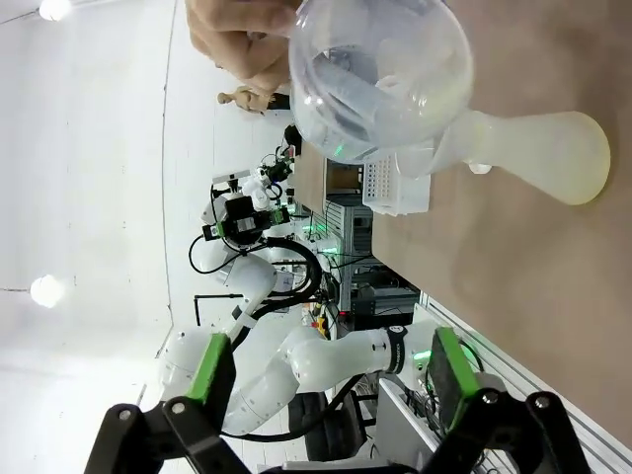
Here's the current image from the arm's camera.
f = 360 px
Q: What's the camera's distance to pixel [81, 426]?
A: 2735 millimetres
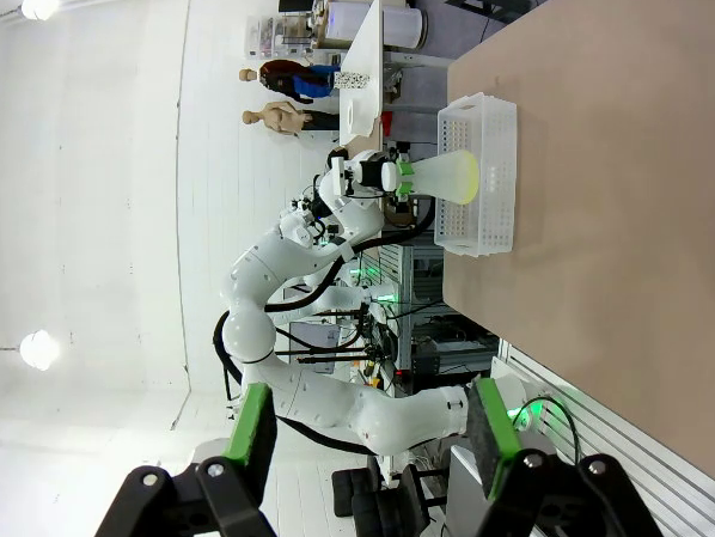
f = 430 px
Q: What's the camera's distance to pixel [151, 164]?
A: 4528 millimetres
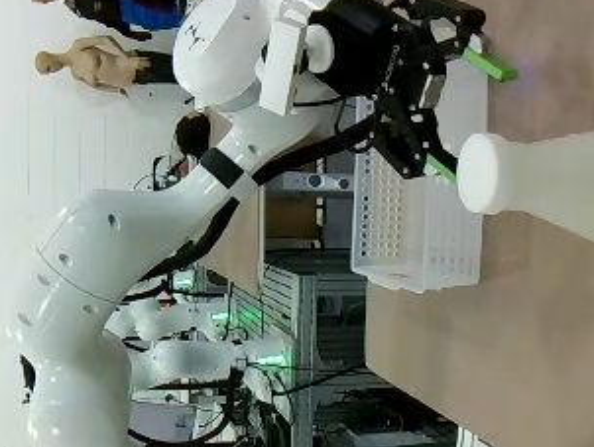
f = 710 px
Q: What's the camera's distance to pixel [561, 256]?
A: 630 millimetres
